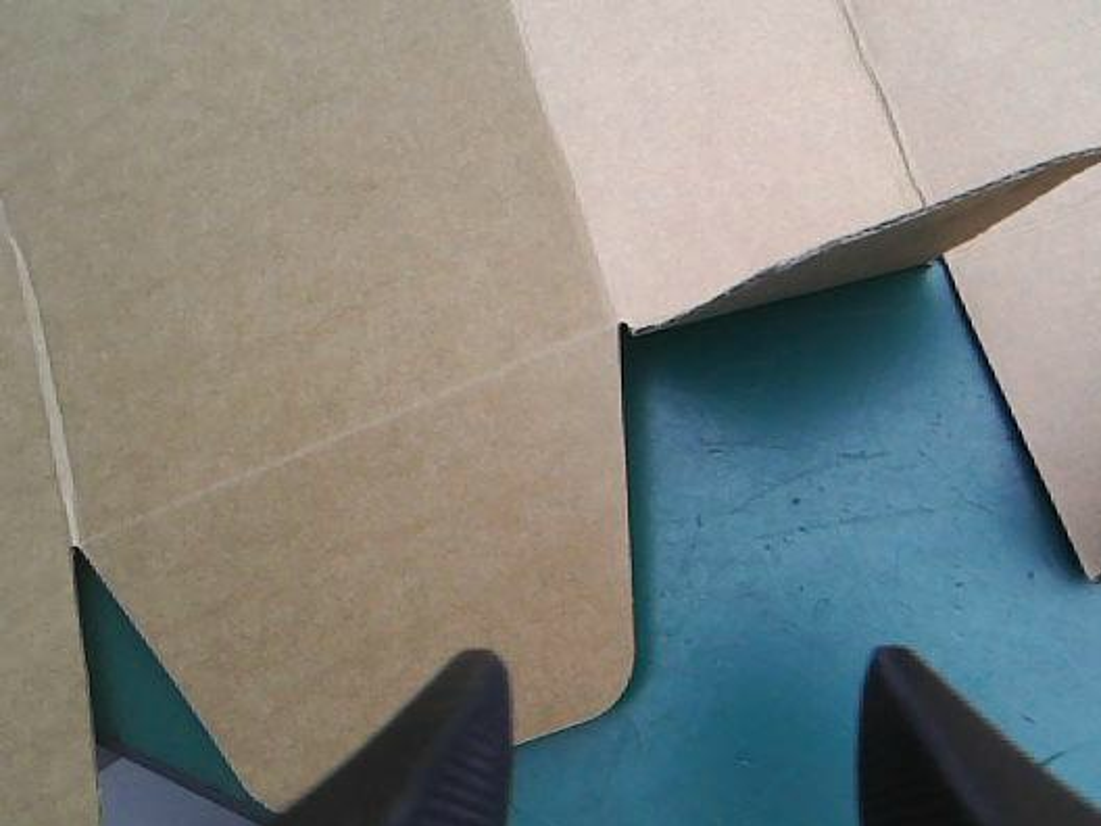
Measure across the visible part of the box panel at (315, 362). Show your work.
Actual size ≈ 17.1 cm
Edges: (60, 421), (605, 296)
Size in pixels = √((605 − 60)² + (421 − 296)²) = 559 px
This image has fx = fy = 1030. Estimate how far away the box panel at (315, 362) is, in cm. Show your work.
Distance = focal length × actual size / size in pixels = 1030 × 17.1 / 559 = 31.5 cm
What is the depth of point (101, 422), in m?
0.316
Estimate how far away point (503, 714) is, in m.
0.117
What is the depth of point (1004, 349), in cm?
29.7
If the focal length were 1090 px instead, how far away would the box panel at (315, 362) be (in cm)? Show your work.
Distance = focal length × actual size / size in pixels = 1090 × 17.1 / 559 = 33.3 cm
